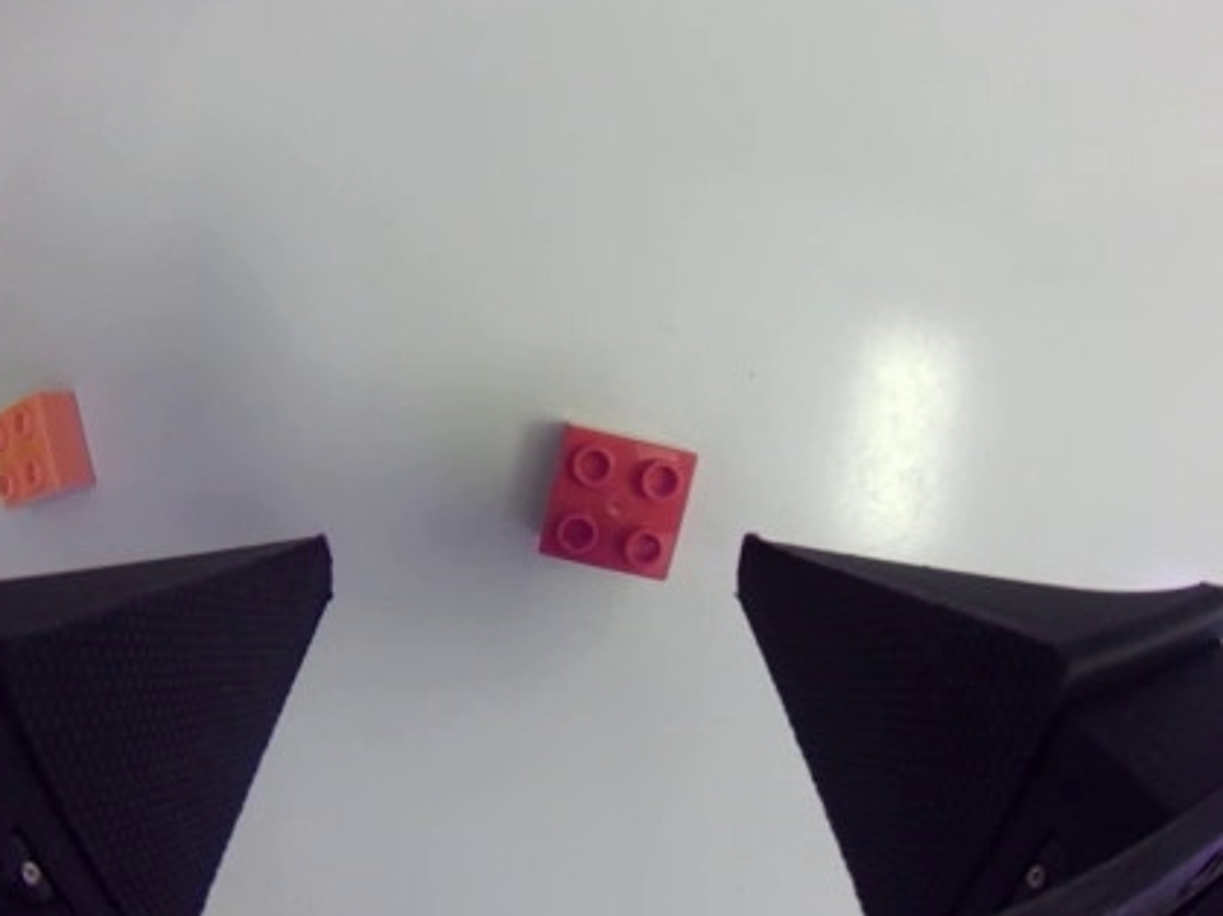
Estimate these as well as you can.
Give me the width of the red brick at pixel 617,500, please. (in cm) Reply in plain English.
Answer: The true width of the red brick at pixel 617,500 is 3.2 cm.
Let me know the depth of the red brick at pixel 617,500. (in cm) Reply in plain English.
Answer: The distance from the camera to the red brick at pixel 617,500 is 15.3 cm.
